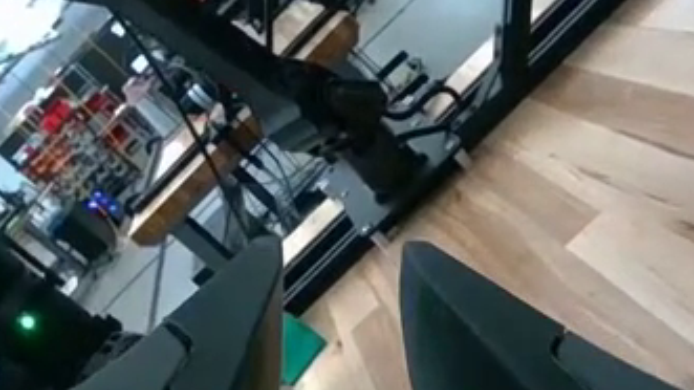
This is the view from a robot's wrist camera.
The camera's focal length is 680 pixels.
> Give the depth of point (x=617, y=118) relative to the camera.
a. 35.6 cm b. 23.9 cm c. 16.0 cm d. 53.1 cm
d. 53.1 cm
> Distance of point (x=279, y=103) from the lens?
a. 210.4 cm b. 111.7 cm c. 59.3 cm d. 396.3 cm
c. 59.3 cm
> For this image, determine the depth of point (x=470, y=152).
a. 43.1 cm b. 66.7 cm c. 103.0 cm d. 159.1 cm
b. 66.7 cm
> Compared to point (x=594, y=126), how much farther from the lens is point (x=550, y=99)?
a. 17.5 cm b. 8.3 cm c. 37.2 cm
b. 8.3 cm
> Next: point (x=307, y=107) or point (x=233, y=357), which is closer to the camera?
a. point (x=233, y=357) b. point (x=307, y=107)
a. point (x=233, y=357)
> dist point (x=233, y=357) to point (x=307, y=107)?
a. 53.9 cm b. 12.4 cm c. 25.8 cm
a. 53.9 cm
